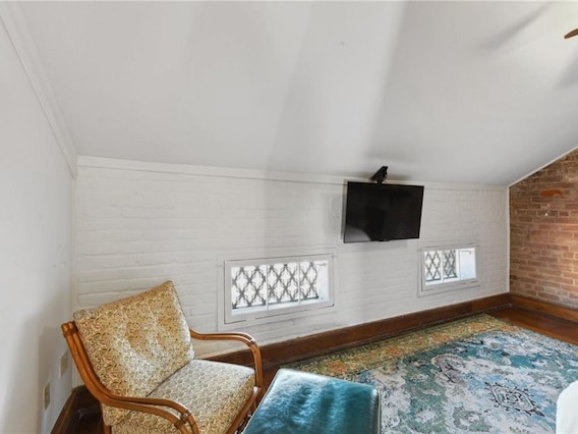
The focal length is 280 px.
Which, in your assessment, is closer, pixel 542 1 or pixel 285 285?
pixel 542 1

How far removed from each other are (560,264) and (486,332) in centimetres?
157

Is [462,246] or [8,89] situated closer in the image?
[8,89]

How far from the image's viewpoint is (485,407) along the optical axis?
2025mm

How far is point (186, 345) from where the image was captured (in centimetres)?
181

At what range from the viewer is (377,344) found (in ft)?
9.97

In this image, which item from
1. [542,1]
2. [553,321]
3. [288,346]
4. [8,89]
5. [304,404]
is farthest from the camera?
[553,321]

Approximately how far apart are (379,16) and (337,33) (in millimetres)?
240

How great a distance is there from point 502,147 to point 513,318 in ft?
7.51

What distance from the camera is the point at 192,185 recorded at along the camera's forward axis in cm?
237

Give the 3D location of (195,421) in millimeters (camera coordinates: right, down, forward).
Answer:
(-416, 913, 1271)

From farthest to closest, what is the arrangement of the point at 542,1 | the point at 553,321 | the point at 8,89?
the point at 553,321
the point at 542,1
the point at 8,89

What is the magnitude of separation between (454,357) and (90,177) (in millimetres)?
3509

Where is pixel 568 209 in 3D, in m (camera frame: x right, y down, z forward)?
(3.63, -0.10, 3.64)

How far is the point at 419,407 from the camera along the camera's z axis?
204 centimetres

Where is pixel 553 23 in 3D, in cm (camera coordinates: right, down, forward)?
(178, -130, 189)

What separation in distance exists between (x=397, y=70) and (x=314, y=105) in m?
0.59

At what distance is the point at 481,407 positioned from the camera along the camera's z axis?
6.64 ft

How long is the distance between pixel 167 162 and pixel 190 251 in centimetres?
74

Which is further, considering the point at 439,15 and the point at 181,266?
the point at 181,266

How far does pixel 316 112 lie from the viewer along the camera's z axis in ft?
6.90

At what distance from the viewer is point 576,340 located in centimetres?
304

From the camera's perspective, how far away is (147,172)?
2.21 metres
